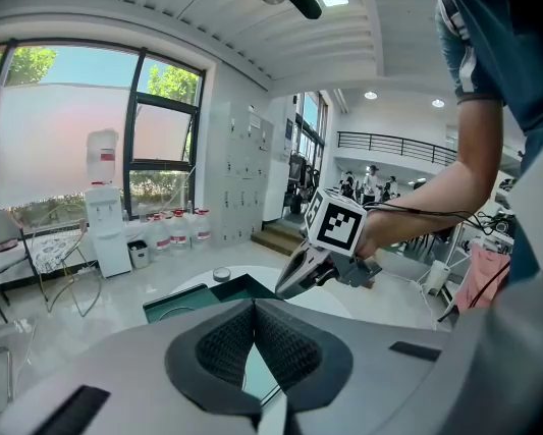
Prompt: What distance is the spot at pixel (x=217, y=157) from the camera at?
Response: 193 cm

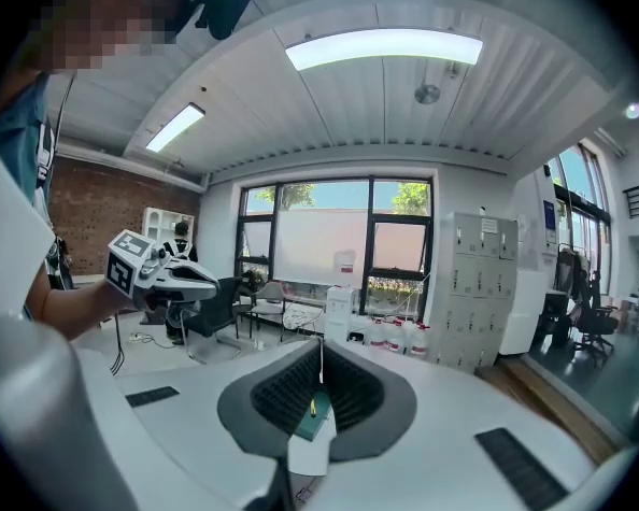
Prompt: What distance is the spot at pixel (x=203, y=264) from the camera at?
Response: 356 cm

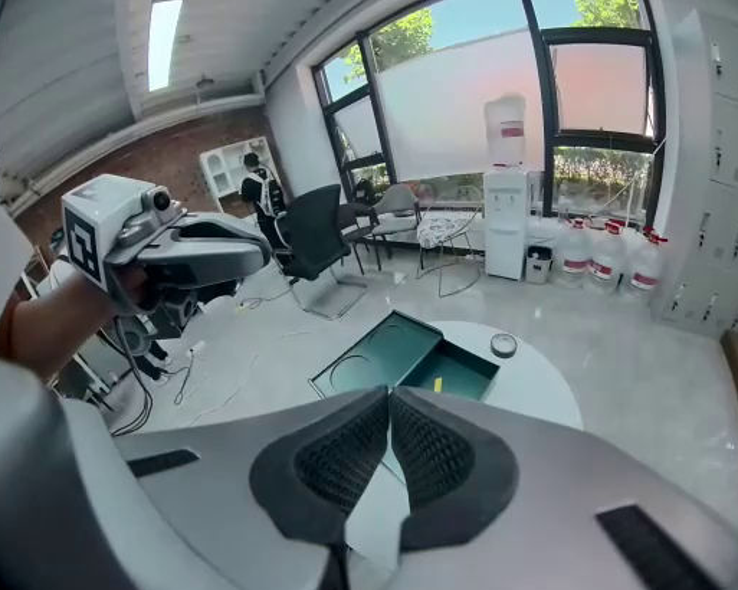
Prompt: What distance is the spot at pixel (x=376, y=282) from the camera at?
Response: 230 cm

